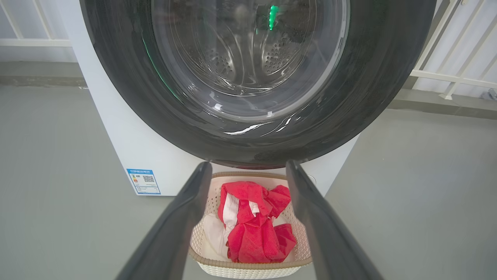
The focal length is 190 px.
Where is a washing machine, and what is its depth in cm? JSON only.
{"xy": [245, 84], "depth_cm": 40.6}
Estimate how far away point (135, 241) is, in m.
0.45
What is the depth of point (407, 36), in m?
0.28
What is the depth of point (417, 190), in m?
0.74
